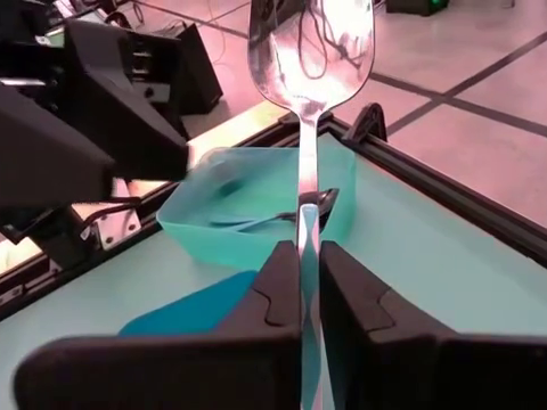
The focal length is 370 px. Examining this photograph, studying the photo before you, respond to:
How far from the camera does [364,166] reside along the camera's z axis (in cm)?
45.9

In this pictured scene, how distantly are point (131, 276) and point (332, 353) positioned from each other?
15.61 inches

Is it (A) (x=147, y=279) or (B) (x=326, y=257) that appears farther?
(A) (x=147, y=279)

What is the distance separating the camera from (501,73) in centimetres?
214.7

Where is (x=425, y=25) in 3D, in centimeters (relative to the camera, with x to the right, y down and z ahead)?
(123.0, -145.1, 297.9)

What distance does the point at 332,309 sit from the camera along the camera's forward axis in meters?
0.081

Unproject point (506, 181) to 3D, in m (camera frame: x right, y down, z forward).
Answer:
(0.954, -0.095, 1.510)

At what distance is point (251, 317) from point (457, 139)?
198.6 cm

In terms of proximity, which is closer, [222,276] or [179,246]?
[222,276]

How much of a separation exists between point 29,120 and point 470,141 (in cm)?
196.3

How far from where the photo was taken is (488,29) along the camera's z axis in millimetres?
2627

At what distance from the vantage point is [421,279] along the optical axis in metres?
0.322

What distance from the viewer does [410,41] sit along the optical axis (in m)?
2.837

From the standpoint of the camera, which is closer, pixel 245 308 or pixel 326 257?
pixel 245 308

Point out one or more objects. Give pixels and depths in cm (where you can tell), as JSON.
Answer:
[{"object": "teal bin", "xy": [248, 216], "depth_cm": 44.5}, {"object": "shiny silver spoon", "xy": [313, 51]}]

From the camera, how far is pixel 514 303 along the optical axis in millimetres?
283

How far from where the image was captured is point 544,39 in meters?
2.302
